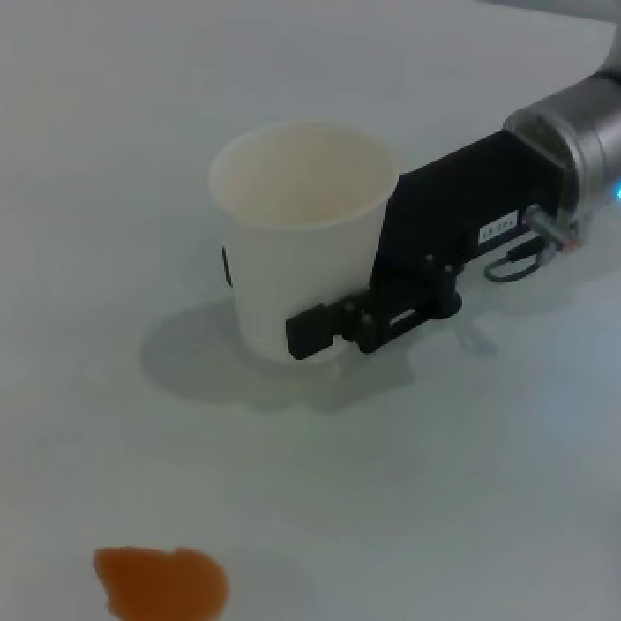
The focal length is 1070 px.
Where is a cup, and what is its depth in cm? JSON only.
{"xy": [300, 231], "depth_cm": 40.5}
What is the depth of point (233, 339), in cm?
50.9
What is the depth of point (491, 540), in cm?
42.8
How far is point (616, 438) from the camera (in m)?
0.48
